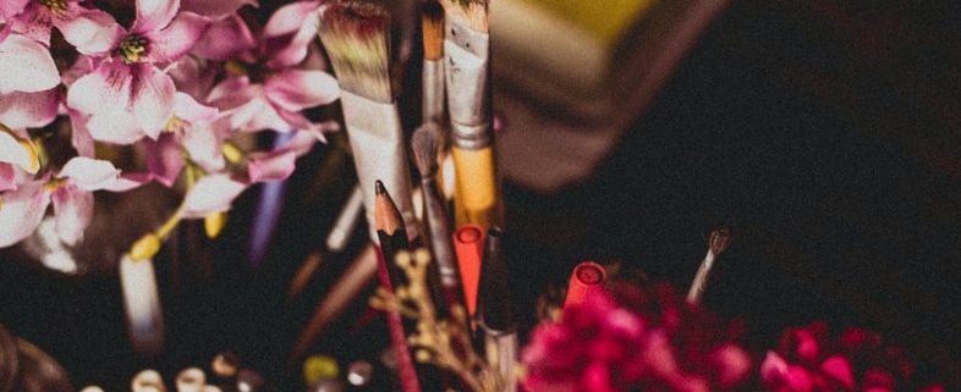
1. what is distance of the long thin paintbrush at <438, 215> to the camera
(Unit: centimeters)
42.5 centimeters.
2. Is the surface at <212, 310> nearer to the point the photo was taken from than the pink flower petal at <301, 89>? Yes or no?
No.
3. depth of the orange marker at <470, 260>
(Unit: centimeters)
43.2 centimeters.
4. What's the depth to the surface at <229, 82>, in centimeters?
43.4 centimeters.
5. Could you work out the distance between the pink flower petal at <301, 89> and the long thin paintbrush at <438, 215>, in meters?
0.059 meters.
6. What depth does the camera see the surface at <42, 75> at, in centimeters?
38.7 centimeters.
